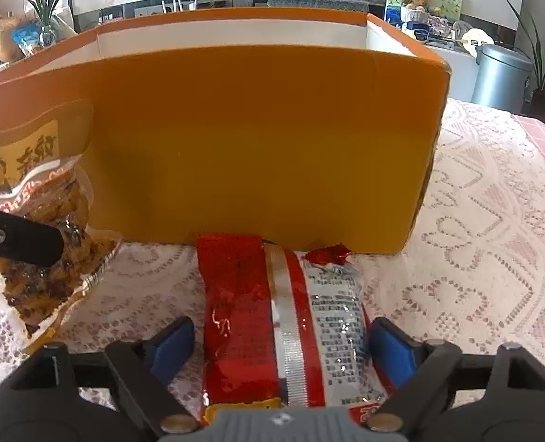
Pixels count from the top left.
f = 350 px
What's the length of the vector from the red packet at (278, 327) to the point at (326, 254), in cm?
Answer:
5.4 cm.
distance the point at (87, 17) and the point at (124, 393)
(in cm)
Answer:
233.3 cm.
The red packet at (278, 327) — depth, in cm?
Answer:
13.3 cm.
How far does the point at (211, 393) lie from the point of view of this shot, in cm?
Answer:
11.3 cm.
Need depth of the point at (87, 17) from the camera. (in cm)
Answer:
165.8 cm.
